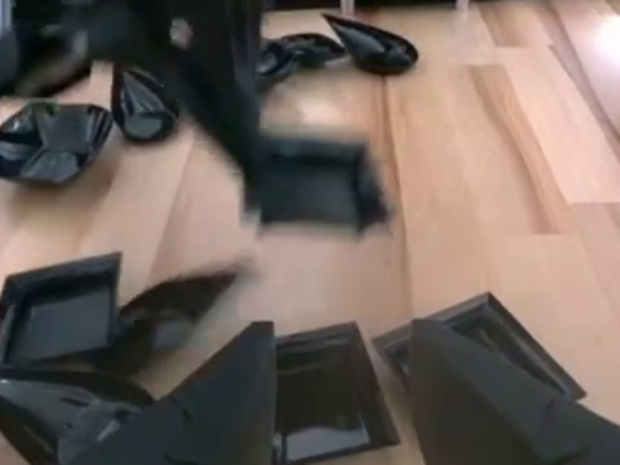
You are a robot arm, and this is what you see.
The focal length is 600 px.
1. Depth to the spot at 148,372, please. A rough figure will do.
about 27 centimetres
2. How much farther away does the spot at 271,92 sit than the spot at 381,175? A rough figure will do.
about 9 centimetres
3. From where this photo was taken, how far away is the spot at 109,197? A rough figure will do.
about 38 centimetres
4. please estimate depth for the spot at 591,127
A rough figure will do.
about 40 centimetres
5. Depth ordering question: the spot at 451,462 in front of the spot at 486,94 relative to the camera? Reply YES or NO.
YES
